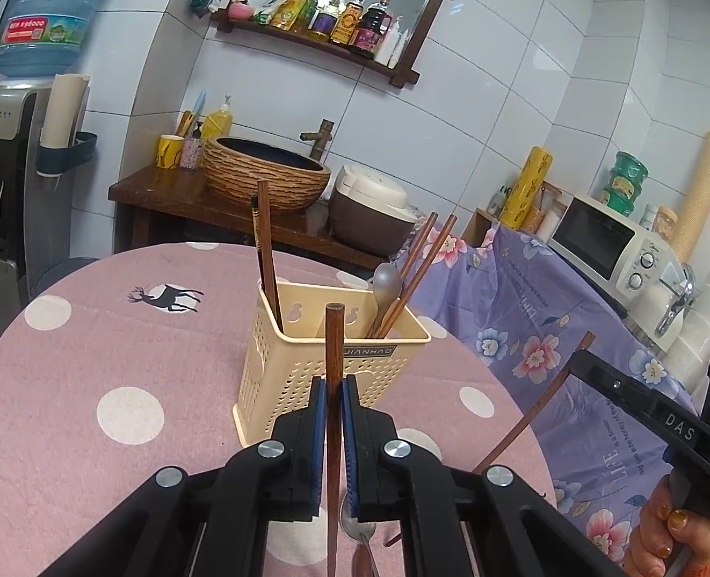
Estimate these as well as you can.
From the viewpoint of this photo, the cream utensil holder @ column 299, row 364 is 22.5cm away.
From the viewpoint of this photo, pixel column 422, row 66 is 103.9cm away.
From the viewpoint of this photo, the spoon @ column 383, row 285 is 30.5cm away.
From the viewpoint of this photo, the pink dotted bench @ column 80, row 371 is 24.8cm away.
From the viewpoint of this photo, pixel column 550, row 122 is 120.8cm away.
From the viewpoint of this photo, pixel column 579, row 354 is 17.7cm away.
